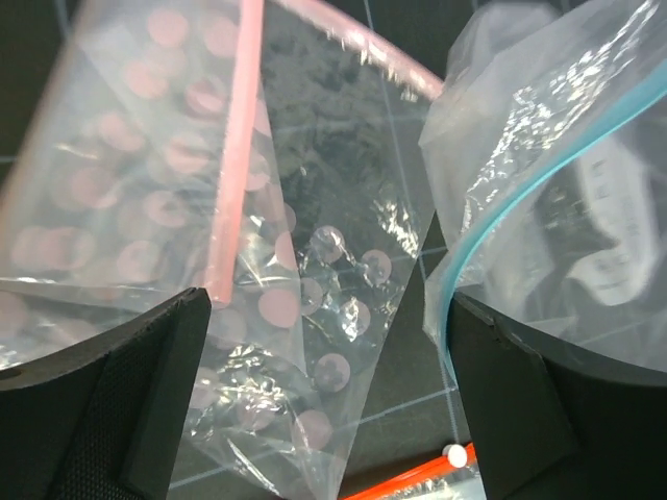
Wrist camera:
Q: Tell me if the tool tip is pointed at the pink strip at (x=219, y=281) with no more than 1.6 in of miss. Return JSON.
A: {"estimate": false}
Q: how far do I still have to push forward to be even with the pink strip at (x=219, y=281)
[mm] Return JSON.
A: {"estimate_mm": 56}
